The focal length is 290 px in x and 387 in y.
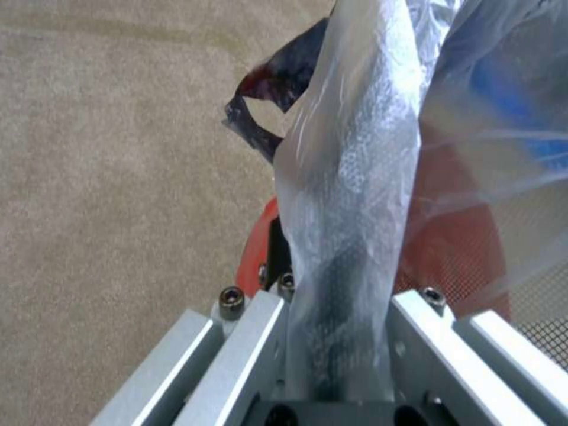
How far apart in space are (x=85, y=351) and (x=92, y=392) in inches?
1.63

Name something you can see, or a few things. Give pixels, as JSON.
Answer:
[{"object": "red wall", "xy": [461, 236]}, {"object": "liner", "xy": [355, 178]}]

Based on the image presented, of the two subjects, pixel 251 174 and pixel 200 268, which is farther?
pixel 251 174

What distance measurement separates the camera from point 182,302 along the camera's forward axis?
451 millimetres

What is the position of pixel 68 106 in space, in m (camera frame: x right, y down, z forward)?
(-0.391, -0.144, 0.518)

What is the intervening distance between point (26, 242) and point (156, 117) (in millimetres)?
267

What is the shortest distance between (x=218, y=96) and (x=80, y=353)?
46.1cm

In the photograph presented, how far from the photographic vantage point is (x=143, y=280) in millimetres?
443

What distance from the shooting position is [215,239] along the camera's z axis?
0.514 meters

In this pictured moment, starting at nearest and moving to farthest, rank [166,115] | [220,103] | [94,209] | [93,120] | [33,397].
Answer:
[33,397]
[94,209]
[93,120]
[166,115]
[220,103]

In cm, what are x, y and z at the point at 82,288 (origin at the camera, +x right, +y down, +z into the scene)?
(-28.9, 8.2, 41.0)

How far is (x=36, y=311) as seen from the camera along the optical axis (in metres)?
0.381

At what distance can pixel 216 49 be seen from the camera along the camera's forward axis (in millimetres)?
732

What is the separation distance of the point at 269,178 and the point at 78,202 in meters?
0.340

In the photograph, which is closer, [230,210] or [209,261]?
[209,261]

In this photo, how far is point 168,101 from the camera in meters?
0.604

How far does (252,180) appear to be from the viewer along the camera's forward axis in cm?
60.0

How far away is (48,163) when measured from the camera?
0.464m
